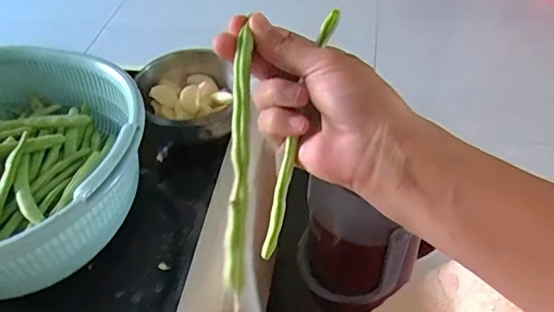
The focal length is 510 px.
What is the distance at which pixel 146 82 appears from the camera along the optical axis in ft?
1.87

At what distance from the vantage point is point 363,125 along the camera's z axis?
0.917ft

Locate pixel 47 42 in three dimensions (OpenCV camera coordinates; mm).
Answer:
(-919, -454, 2043)

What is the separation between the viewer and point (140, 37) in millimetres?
2069

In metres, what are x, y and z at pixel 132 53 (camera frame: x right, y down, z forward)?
(-0.604, -0.430, 2.132)

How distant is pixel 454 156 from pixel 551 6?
4.223 ft

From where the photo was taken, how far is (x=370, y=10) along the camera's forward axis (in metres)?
1.64

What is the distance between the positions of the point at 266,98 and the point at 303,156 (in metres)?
0.04

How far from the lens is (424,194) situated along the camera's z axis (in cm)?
27.7

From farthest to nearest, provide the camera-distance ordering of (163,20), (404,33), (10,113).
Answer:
(163,20) → (404,33) → (10,113)

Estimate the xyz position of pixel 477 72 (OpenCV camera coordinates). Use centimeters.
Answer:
(64.4, -26.9, 163.8)

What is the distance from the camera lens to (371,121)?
0.28 meters

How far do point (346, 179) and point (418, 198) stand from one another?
41mm

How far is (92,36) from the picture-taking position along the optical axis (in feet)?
6.78

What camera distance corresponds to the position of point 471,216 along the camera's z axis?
0.27 m

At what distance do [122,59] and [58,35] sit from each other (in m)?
0.26

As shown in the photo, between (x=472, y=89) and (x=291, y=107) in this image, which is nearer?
(x=291, y=107)

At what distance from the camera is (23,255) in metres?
0.40

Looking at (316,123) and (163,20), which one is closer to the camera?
(316,123)

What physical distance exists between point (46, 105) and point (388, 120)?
432 millimetres

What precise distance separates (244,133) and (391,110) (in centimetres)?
8.3

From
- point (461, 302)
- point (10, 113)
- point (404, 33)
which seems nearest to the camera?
point (461, 302)

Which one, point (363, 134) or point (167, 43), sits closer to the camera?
point (363, 134)
